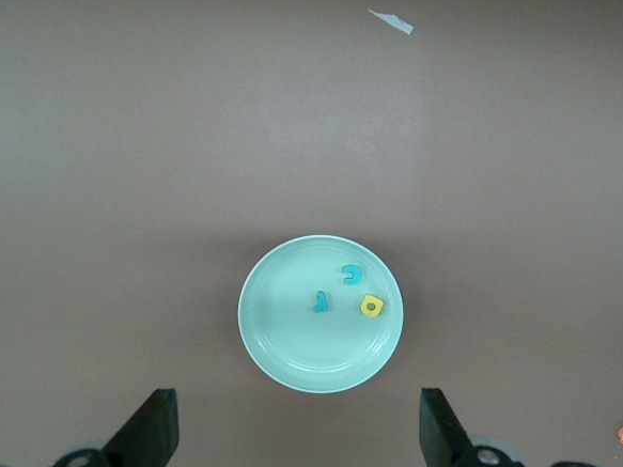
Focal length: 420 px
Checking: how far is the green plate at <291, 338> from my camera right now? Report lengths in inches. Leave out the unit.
20.3
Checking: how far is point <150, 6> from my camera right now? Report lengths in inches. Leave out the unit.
18.8
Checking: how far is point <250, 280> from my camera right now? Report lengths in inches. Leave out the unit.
19.4
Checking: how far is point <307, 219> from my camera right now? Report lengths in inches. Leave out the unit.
19.8
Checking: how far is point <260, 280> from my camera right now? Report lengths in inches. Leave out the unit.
19.7
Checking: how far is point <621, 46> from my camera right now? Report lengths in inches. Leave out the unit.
18.3
